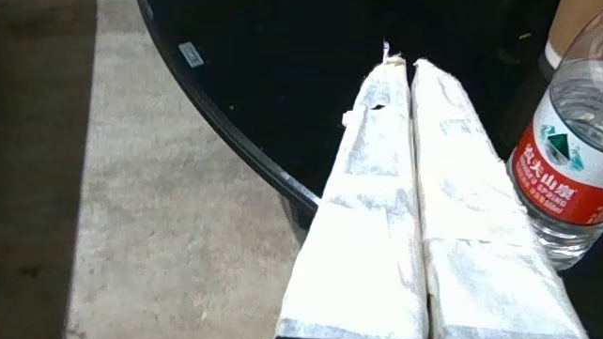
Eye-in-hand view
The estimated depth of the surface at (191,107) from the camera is 38.8 in.
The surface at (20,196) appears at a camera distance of 34.3 in.
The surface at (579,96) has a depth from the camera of 10.4 in.
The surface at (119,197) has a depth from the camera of 34.6 in.
